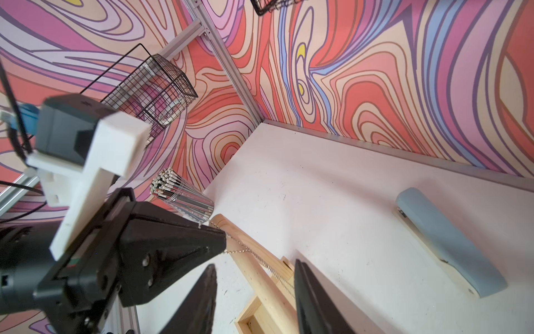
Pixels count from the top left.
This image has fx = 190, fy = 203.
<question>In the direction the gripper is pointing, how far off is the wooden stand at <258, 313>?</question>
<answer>155 mm</answer>
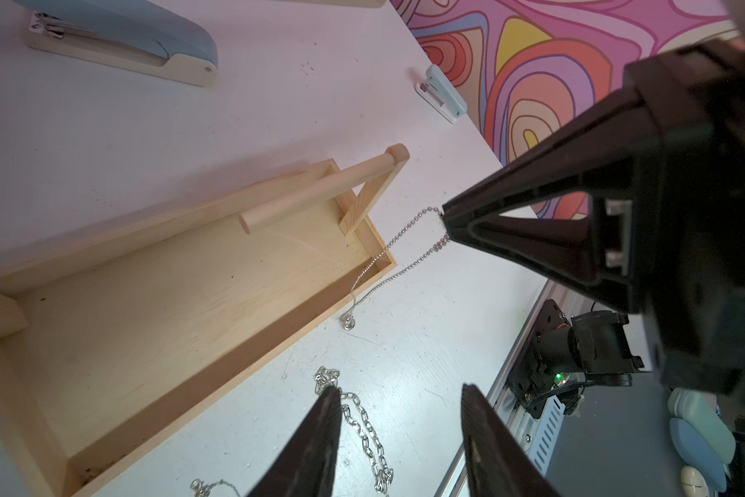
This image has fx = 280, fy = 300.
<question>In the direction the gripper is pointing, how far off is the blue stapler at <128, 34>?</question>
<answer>267 mm</answer>
